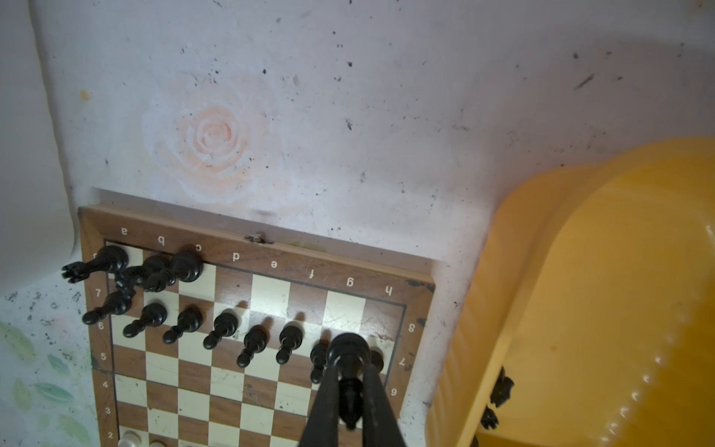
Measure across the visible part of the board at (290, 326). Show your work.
Real size ~ 24.5 cm
Edge pixels: (89, 326), (423, 326)
Size in pixels = 423 - 89 = 334 px
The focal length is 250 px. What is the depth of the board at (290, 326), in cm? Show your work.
Depth = focal length * real size / size in pixels = 250 * 24.5 / 334 = 18.3 cm
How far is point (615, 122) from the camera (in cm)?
14.4
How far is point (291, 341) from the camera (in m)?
0.168
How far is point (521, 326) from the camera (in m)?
0.173
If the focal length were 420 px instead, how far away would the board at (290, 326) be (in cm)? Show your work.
Depth = focal length * real size / size in pixels = 420 * 24.5 / 334 = 30.8 cm
